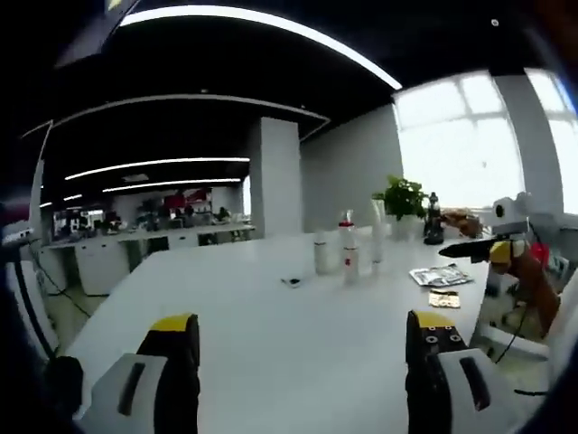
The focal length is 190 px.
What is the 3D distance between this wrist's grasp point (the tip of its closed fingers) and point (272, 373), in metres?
0.118

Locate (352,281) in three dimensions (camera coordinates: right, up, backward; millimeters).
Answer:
(123, -122, -412)

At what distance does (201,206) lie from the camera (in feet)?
15.194

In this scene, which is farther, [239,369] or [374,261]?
[374,261]

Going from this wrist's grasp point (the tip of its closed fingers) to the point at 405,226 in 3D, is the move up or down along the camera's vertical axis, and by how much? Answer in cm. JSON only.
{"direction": "up", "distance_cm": 5.8}

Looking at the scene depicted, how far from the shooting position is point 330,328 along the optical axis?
0.822ft

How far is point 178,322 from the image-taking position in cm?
8.3

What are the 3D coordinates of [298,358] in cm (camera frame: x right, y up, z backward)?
(0.0, -15.5, -19.0)

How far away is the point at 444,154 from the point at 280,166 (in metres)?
2.423

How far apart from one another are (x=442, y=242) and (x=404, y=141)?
2013 millimetres

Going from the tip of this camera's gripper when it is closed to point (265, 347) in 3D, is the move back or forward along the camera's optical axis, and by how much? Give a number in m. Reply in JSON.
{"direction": "forward", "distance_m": 0.087}

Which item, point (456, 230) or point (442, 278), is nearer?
point (442, 278)

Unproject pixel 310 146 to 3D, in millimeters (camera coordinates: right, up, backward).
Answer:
(262, 1821, -3991)

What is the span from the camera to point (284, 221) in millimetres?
3079

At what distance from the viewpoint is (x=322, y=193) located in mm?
3766

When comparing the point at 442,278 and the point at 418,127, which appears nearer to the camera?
the point at 442,278

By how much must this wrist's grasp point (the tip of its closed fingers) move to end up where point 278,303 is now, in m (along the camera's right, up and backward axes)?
(-0.035, -0.093, -0.218)

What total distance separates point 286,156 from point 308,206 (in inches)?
57.64

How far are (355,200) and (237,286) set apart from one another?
2881 mm

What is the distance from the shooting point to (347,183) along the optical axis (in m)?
3.156

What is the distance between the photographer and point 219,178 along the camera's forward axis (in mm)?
5027

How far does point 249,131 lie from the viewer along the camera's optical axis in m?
3.255

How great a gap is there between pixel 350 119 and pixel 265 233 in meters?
2.429

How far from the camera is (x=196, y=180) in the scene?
481.3 centimetres

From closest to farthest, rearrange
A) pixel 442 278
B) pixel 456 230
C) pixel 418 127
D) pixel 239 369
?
pixel 239 369 < pixel 442 278 < pixel 456 230 < pixel 418 127

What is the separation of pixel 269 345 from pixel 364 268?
1.233 ft

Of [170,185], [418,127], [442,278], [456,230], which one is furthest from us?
[170,185]
